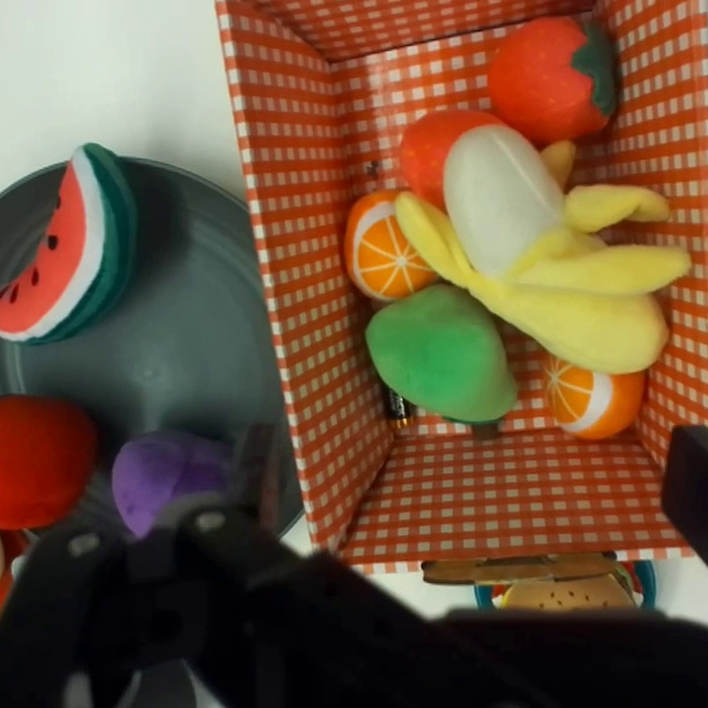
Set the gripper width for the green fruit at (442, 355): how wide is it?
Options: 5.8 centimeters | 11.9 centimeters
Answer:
5.8 centimeters
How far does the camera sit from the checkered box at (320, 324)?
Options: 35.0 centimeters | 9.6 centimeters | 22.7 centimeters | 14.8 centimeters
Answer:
35.0 centimeters
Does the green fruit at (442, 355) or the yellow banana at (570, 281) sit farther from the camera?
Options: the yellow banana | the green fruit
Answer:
the green fruit
